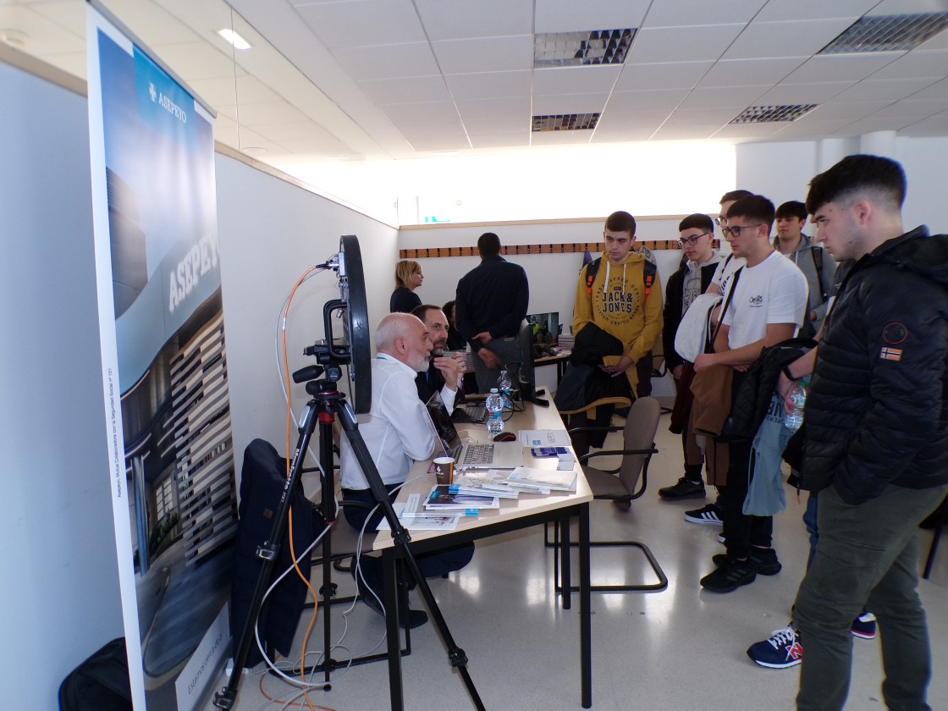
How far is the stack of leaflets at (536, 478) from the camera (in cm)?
187.6
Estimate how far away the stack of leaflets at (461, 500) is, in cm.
174.2
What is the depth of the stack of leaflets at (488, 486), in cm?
183.9
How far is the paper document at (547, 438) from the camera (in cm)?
239.6
